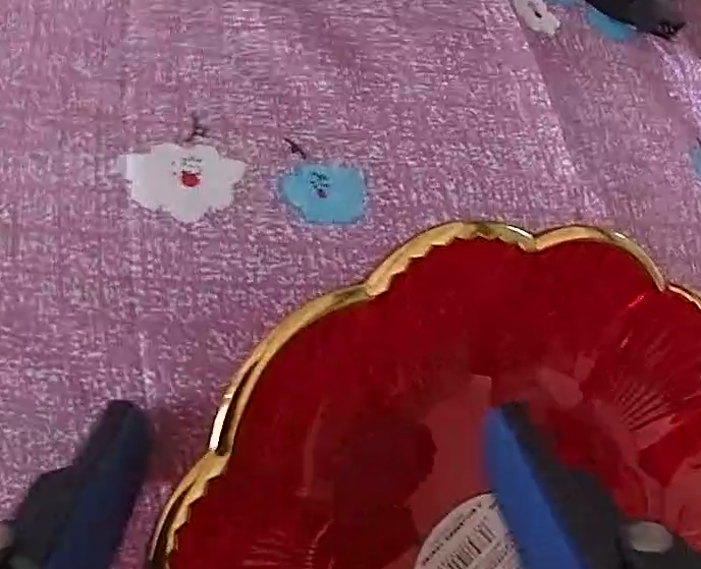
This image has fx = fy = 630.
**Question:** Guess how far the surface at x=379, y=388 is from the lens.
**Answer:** 5.3 inches or so.

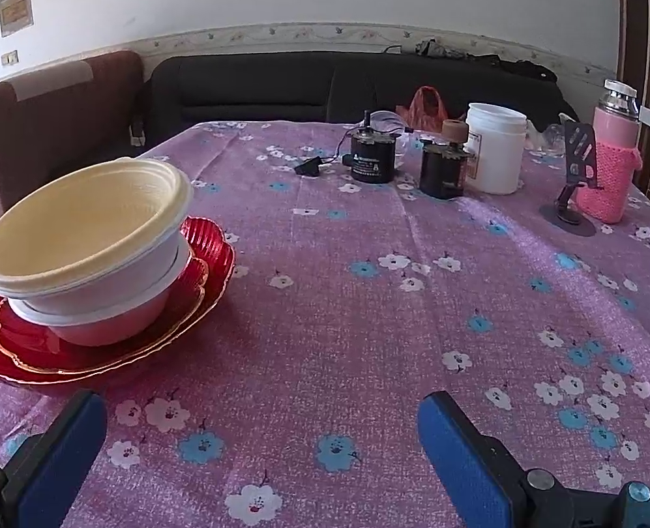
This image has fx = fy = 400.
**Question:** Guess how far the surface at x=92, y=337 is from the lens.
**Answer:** 8.3 inches or so.

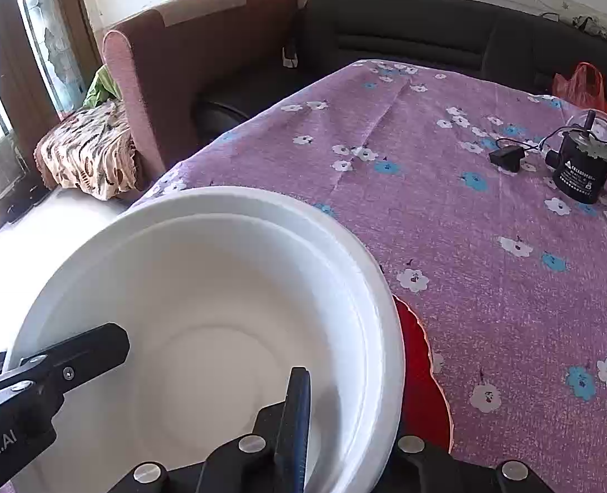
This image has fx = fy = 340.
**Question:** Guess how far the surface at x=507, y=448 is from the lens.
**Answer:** 5.1 inches or so.

